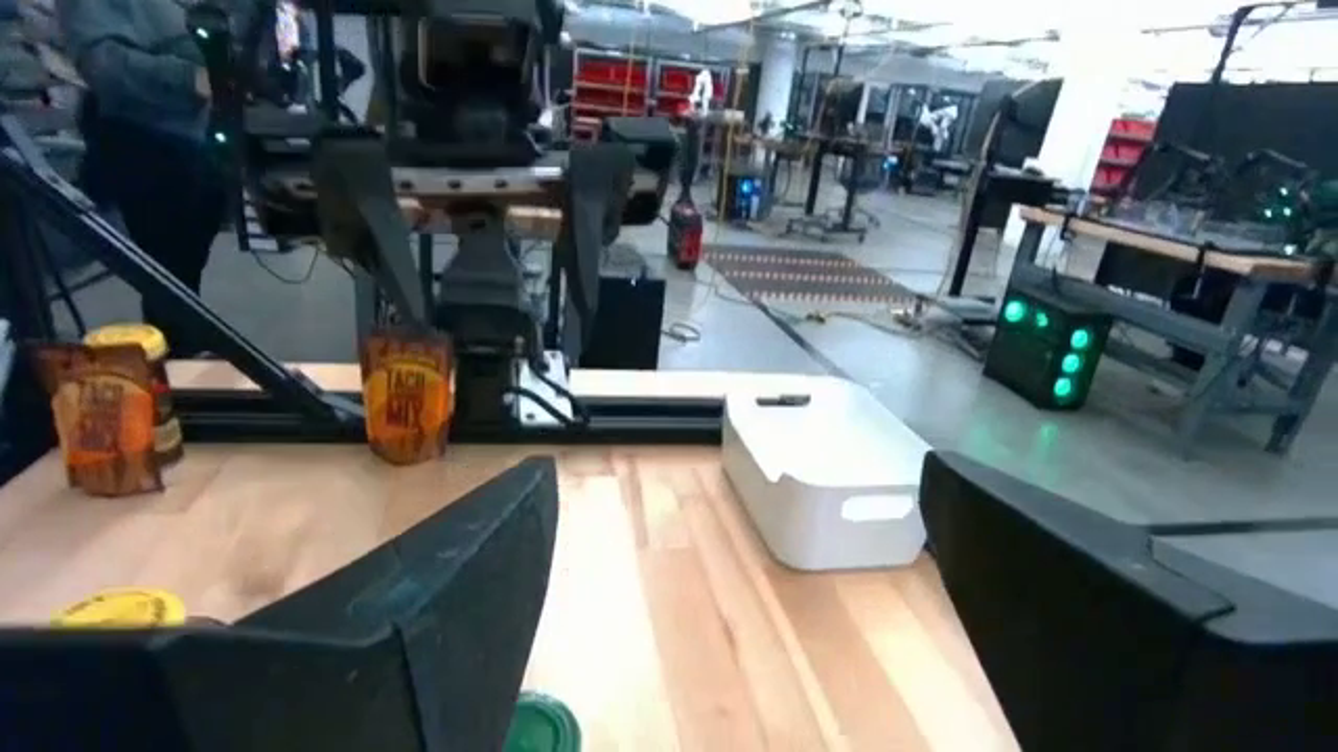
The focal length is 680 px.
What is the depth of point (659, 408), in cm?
73.3
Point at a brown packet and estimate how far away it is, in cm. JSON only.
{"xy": [95, 379], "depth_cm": 49.0}
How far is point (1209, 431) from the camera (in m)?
3.349
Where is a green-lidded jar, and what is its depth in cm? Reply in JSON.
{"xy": [540, 709], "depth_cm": 24.6}
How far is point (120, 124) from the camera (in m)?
1.853
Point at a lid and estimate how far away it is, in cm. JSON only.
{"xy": [128, 606], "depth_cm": 26.0}
